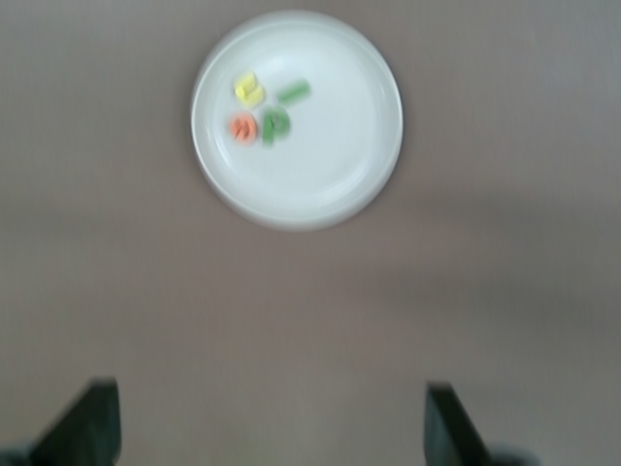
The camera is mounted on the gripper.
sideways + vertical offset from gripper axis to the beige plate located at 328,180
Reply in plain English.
Adjust 32 millimetres to the right and 45 millimetres up.
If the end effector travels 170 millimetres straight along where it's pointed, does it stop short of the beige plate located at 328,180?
yes
